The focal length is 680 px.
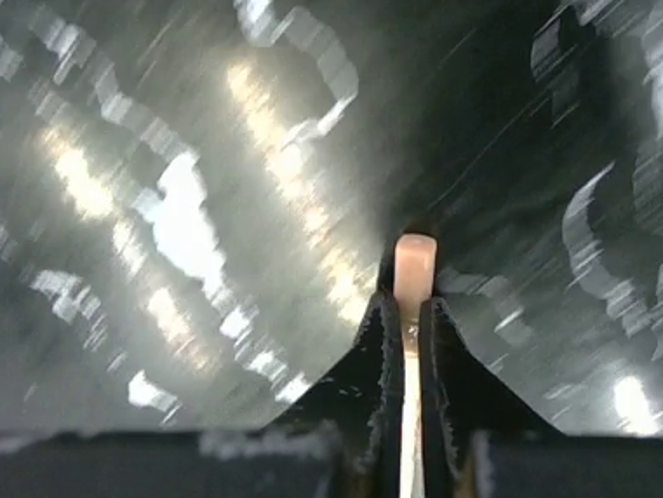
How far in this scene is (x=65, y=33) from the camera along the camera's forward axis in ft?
0.435

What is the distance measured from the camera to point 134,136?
14.2 centimetres

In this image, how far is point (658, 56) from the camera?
11.3cm

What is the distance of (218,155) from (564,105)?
6.9 cm

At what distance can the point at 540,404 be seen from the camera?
0.525ft

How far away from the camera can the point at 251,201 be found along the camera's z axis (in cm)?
14.4

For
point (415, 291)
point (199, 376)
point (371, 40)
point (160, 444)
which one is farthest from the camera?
point (199, 376)

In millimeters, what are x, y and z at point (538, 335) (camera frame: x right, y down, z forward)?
(46, 19, 149)

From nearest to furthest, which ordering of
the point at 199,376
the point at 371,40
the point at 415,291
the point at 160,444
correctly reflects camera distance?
the point at 160,444 → the point at 371,40 → the point at 415,291 → the point at 199,376

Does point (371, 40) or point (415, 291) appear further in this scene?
point (415, 291)

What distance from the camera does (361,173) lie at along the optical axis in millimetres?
136

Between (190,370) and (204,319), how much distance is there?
17 mm

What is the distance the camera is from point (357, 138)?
0.435 feet

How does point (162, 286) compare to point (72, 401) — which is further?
point (72, 401)

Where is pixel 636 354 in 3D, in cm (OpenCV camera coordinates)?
(6.9, 2.4, 14.7)

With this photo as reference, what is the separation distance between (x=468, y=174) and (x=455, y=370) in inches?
1.87

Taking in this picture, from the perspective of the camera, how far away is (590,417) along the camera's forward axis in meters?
0.159

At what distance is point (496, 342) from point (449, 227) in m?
0.032

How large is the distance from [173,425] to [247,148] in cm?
8.4

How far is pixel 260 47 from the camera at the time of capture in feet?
0.415

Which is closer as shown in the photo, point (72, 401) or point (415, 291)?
point (415, 291)

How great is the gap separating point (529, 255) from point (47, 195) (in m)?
0.103

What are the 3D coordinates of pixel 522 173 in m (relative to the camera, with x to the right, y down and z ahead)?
(0.037, -0.015, 0.130)
